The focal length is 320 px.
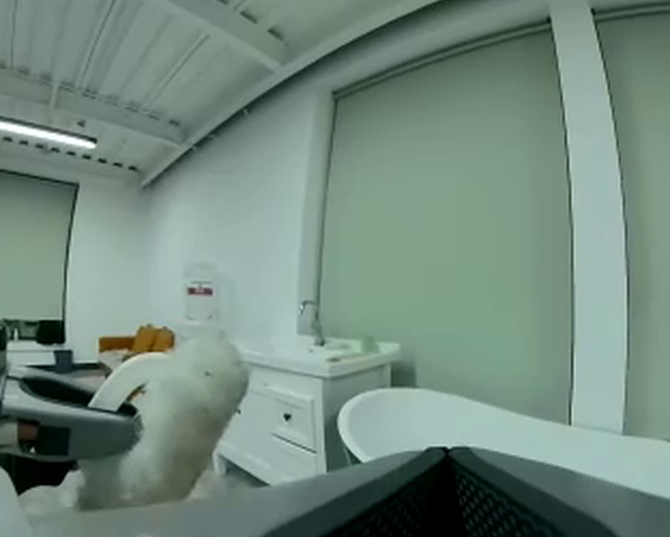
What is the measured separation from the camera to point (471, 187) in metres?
1.46

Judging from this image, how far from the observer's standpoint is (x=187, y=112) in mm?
3201

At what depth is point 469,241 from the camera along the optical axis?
1.44 meters

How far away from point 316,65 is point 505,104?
57.41 inches

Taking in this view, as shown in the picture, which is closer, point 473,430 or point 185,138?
point 473,430

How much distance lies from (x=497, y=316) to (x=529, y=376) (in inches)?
12.11

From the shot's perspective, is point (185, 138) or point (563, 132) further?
point (185, 138)

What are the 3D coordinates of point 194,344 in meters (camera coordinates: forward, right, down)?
(0.260, -0.112, 0.057)

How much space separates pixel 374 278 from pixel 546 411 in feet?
3.69

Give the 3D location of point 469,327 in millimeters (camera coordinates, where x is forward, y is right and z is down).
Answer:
(1394, 606, 274)

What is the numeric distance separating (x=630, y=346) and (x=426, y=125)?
1.51 meters

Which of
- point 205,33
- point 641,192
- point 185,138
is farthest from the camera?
point 185,138

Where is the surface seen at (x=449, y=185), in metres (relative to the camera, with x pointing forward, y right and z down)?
(1.549, 0.554, -0.427)

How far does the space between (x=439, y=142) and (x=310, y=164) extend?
869 mm

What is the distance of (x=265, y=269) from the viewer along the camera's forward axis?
2.33m

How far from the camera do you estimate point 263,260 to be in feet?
7.75

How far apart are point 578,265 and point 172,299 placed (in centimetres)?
376.7

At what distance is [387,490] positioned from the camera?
0.08 metres

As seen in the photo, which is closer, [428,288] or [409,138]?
[428,288]

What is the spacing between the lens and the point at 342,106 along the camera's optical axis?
222.6cm

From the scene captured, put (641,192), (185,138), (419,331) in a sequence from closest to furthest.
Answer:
(641,192) < (419,331) < (185,138)

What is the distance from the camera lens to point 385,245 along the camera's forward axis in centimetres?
179.3

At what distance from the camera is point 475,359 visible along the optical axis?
1351mm
